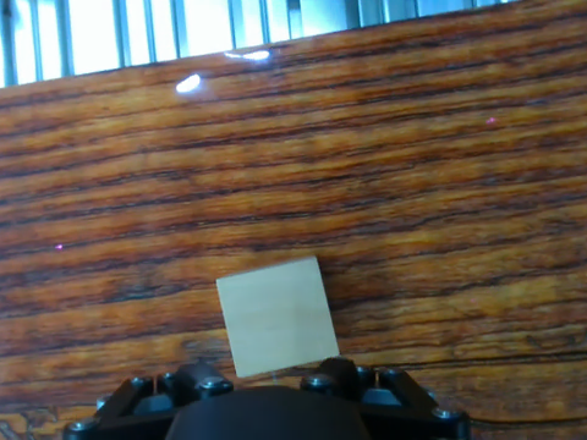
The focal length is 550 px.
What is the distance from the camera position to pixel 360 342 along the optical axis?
1.222ft

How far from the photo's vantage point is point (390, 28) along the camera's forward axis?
37.7cm

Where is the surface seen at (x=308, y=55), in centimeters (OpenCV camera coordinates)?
(1.0, -11.2, 37.7)

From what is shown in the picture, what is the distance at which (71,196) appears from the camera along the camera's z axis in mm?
375

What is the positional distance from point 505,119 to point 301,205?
0.486ft

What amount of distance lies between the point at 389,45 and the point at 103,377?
0.30 metres

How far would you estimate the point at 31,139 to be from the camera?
1.233 ft

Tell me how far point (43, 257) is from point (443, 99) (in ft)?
0.96

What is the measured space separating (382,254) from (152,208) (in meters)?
0.16

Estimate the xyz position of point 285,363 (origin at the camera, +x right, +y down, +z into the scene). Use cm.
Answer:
(-0.5, 8.2, 31.5)

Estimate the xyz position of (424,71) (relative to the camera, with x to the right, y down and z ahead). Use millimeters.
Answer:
(89, -100, 376)

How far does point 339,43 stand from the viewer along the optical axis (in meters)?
0.38

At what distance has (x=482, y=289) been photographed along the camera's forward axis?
373mm

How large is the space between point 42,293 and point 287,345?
179mm

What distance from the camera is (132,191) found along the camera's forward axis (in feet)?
1.23

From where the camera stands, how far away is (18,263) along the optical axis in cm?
37.4

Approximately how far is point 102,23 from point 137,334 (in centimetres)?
21.5

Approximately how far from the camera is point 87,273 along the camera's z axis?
37.4 centimetres
